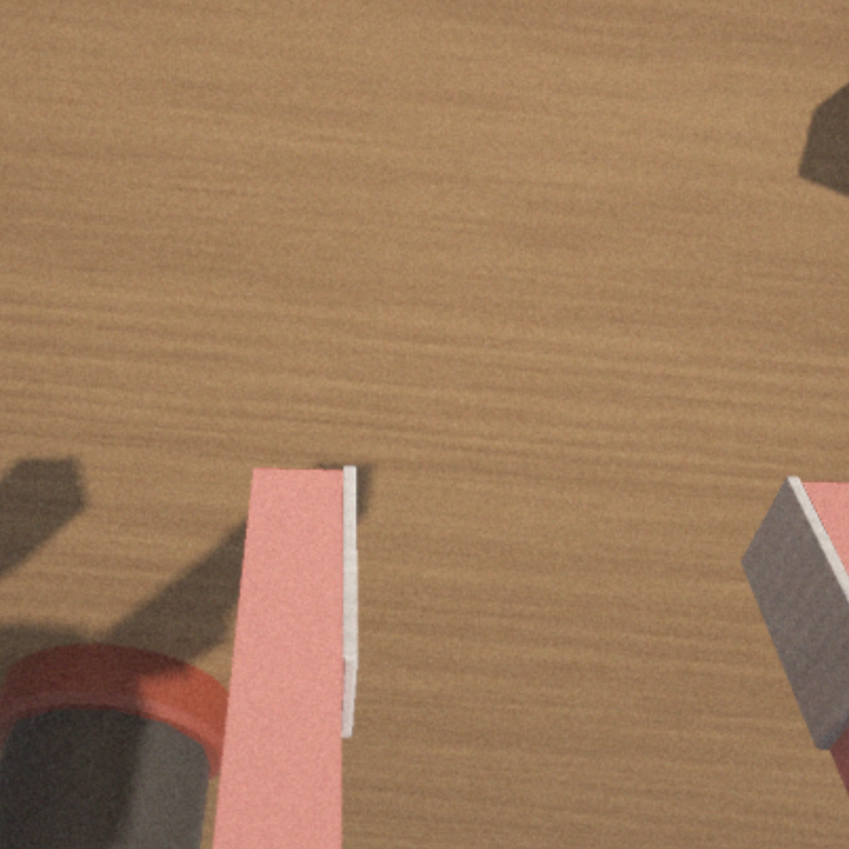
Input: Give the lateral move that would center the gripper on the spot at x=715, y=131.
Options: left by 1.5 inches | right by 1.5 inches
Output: right by 1.5 inches
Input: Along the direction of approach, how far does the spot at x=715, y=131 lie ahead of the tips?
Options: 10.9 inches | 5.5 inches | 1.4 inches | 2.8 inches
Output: 2.8 inches
